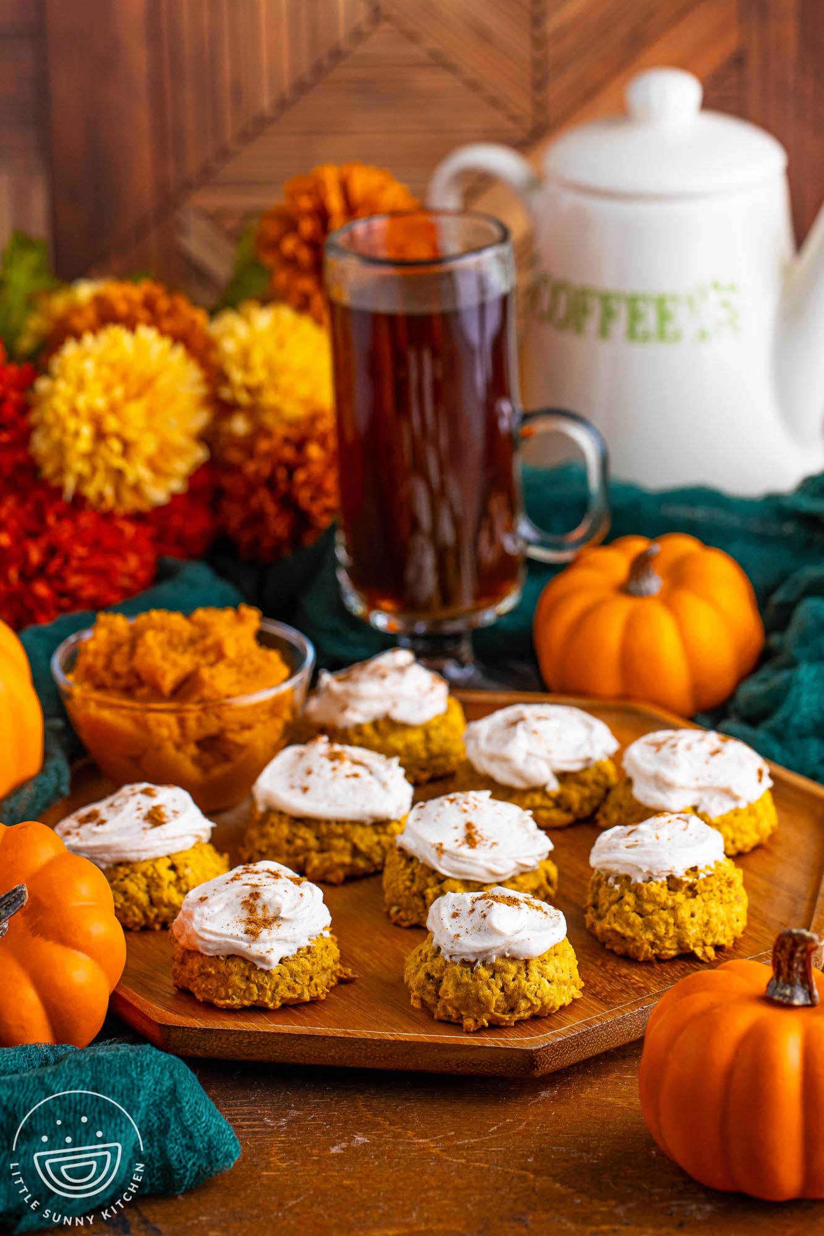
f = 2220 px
(1) What gripper opening do I need for the glass coffee mug? [centimetres] A rough figure will do. Number only.
Solution: 8
(2) The orange mini pumpkin located at 649,624 or the frosted pumpkin cookie located at 256,940: which one is farther away from the camera?
Solution: orange mini pumpkin
(3) What's the orange mini pumpkin located at 649,624's width? [centimetres] A rough figure will do. Number only.
Solution: 8
(4) How wide does the hand have to open to take the glass bowl? [centimetres] A rough figure will do. Number only.
Solution: 7
(5) Width across the frosted pumpkin cookie located at 256,940, please. [centimetres] A rough figure will do. Number only.
Solution: 4
